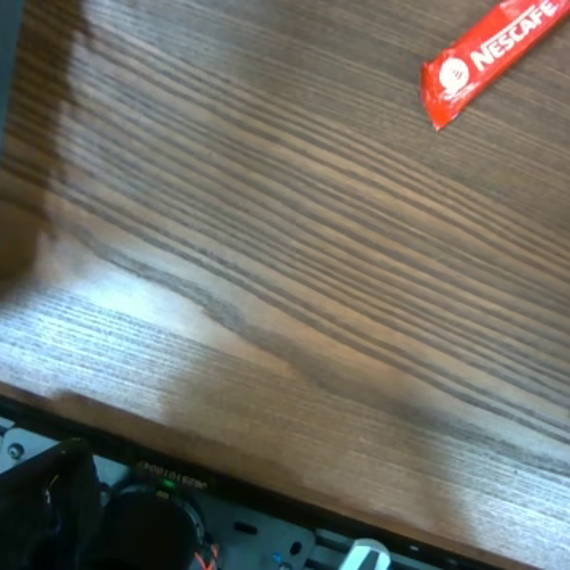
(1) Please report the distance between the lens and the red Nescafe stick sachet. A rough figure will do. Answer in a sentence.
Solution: The red Nescafe stick sachet has a depth from the camera of 10 inches.
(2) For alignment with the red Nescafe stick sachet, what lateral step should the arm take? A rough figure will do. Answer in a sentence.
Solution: In the left-right direction, the red Nescafe stick sachet is displaced from the claw by 3 inches to the right.
